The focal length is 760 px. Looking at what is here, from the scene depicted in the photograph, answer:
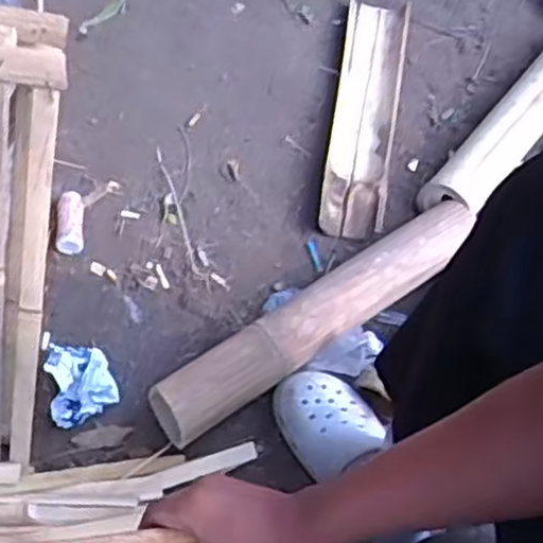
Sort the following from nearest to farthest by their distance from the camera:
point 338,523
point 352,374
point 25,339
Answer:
point 338,523, point 25,339, point 352,374

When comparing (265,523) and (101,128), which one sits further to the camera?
(101,128)

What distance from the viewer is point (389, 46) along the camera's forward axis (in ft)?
4.423

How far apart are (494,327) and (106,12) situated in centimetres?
93.0

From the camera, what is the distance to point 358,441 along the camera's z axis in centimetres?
87.9

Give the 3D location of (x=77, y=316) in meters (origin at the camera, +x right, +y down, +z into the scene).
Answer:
(-0.260, 0.061, 1.014)

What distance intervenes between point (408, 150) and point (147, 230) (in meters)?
0.443

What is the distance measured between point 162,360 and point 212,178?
0.315m

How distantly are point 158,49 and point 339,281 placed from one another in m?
0.545

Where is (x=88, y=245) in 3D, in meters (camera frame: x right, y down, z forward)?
(-0.258, -0.035, 1.075)

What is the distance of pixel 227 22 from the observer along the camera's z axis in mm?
1322

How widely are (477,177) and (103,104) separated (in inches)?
22.74

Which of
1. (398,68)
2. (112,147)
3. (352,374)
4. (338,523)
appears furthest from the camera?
(398,68)

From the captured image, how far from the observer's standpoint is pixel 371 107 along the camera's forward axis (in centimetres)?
127.6

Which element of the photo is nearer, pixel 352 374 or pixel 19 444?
pixel 19 444

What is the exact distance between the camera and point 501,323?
631 mm

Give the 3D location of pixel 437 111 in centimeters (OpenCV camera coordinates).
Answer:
(27.1, -25.8, 129.1)

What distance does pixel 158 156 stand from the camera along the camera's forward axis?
3.840 ft

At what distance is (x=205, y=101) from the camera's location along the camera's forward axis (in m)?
1.237

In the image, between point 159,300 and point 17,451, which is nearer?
point 17,451

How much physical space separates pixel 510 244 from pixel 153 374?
0.517m

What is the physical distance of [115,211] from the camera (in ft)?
3.664

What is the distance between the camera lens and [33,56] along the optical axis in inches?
27.53
